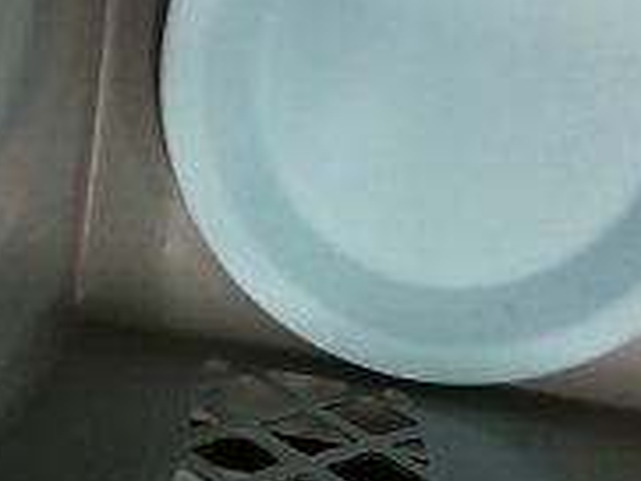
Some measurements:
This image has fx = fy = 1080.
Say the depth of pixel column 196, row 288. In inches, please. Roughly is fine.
12 in.
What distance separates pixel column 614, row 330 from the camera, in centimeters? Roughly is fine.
30 cm.
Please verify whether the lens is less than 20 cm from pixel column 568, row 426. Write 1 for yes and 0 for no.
0
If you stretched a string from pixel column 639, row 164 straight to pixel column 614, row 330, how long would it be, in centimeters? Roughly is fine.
5 cm.
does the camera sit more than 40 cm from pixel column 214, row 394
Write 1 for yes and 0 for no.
0
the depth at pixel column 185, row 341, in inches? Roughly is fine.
12 in.
